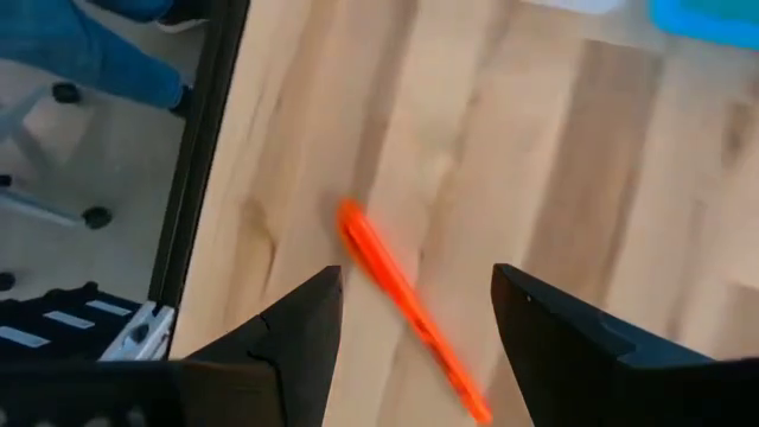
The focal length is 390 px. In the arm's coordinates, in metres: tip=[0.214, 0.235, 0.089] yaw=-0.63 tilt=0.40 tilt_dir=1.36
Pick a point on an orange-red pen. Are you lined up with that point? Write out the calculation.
Orange-red pen: pixel (403, 295)
Where the gripper would land: (437, 251)
Gap right in the image ≈ -0.017 m
Gap up in the image ≈ -0.024 m
Image right, in the arm's axes = (cos(yaw), sin(yaw)) = (cos(-0.63), sin(-0.63)) = (0.808, -0.589)
Image up, in the arm's axes = (-sin(yaw), cos(yaw)) = (0.589, 0.808)
Move = gap right · image right + gap up · image up = -0.017 · (0.808, -0.589) + (-0.024) · (0.589, 0.808) = (-0.028, -0.009) m
New position = tip + move = (0.214, 0.235) + (-0.028, -0.009) = (0.186, 0.226) m
Length of the move = √((-0.028)² + (-0.009)²) = 0.029 m
Lined up (within 0.02 m)? 0.029 ≥ 0.02, so no
